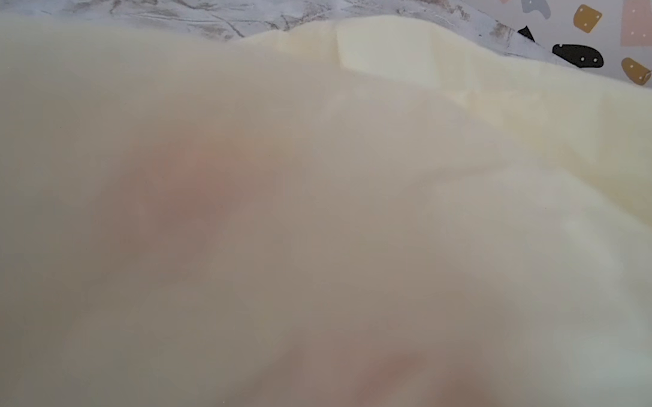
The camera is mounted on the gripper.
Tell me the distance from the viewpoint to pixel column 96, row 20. 27.0 centimeters
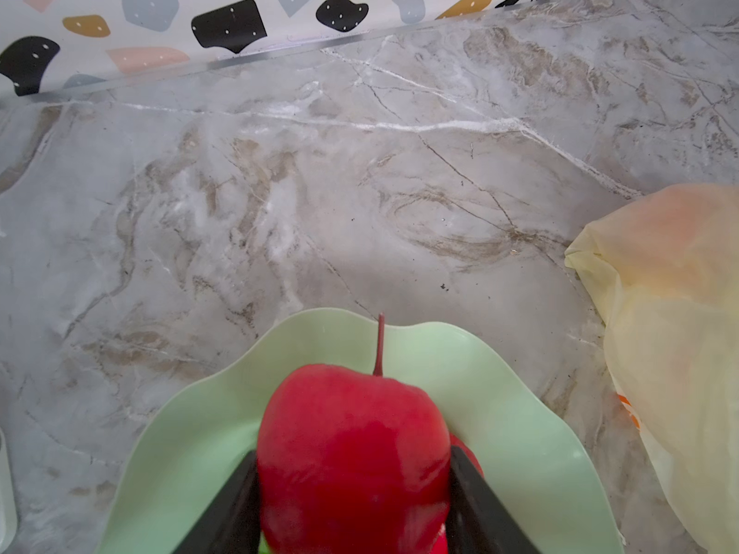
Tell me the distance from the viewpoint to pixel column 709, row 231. 18.3 centimeters
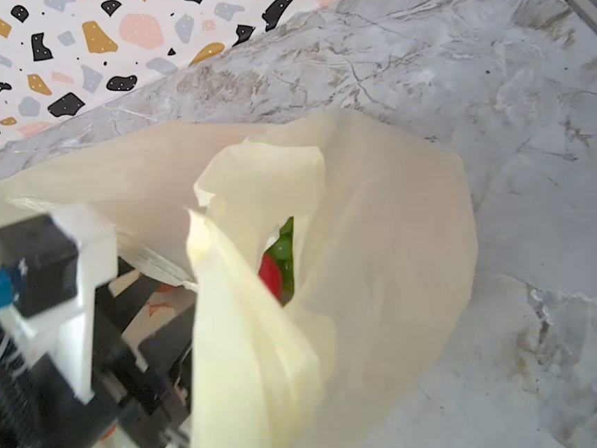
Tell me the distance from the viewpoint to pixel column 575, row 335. 35.3 centimeters
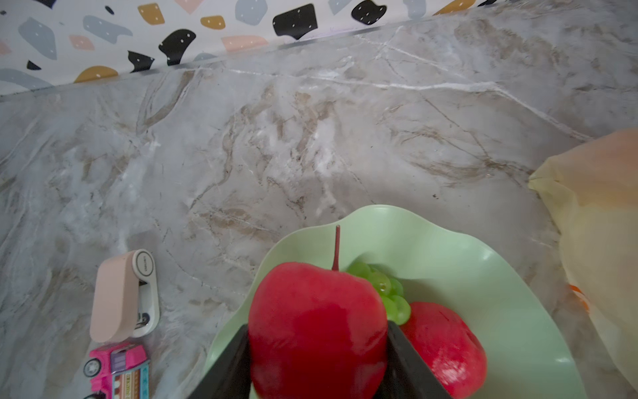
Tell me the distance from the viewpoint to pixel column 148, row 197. 22.5 centimeters
